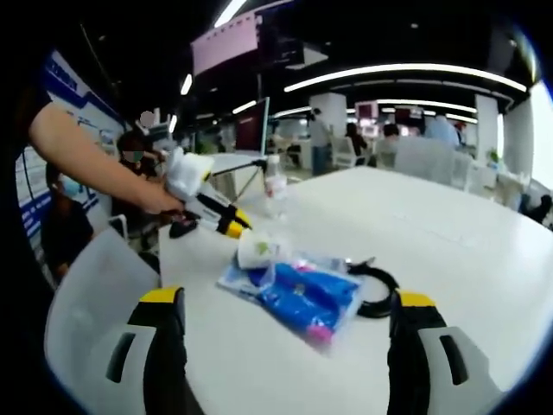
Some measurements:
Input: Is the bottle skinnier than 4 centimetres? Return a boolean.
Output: false
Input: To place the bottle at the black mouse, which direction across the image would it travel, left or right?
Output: left
